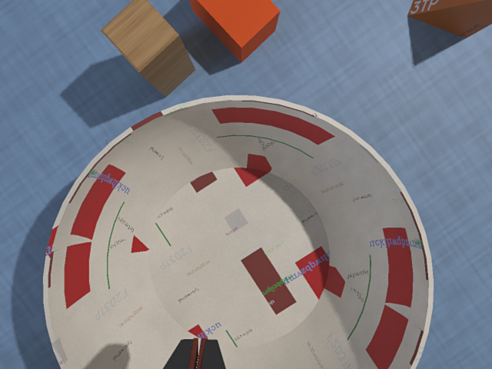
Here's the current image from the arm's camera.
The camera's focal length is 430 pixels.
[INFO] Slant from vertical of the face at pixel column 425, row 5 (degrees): 26
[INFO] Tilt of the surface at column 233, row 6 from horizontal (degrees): 0
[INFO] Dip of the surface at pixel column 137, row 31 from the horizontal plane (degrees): 0
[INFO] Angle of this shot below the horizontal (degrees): 87
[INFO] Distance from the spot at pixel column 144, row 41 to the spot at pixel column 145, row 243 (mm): 99
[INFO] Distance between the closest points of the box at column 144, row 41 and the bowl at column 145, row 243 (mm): 17
